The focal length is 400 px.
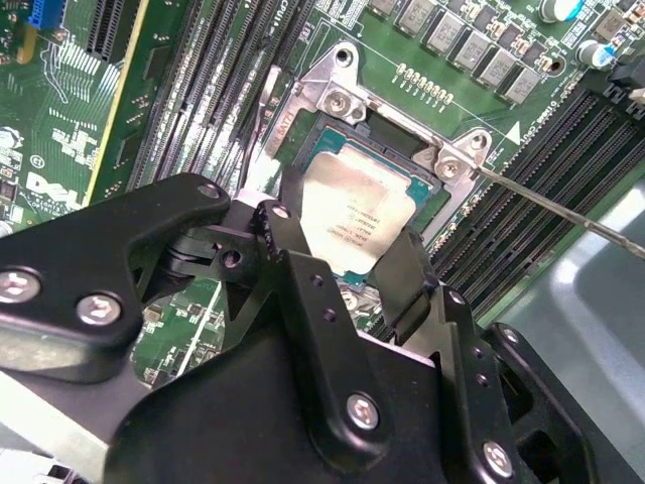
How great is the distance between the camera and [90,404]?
0.057 meters

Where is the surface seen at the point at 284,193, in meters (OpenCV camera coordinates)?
(-0.012, -0.015, 0.127)

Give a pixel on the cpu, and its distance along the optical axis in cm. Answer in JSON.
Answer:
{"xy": [358, 207], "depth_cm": 14.9}

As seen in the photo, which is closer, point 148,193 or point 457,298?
point 148,193

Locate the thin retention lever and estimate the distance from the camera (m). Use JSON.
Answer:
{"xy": [546, 204], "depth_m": 0.110}

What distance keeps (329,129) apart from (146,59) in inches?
2.34

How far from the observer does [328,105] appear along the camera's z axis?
0.439ft

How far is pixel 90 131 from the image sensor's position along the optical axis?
0.144m

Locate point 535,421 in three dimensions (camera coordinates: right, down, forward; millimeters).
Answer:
(51, 43, 94)

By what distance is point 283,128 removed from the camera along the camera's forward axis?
0.464 feet

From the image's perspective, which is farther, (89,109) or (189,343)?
(189,343)

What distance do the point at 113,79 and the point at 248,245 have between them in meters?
0.083

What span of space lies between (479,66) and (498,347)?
87 mm

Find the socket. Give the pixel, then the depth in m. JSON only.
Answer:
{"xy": [343, 101], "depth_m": 0.133}

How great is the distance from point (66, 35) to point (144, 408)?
129 millimetres

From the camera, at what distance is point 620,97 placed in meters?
0.121

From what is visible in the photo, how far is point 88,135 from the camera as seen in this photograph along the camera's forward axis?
0.476ft

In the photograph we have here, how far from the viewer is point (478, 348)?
0.314 ft

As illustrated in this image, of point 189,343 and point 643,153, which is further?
point 189,343

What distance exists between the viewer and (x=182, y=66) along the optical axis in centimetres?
13.1
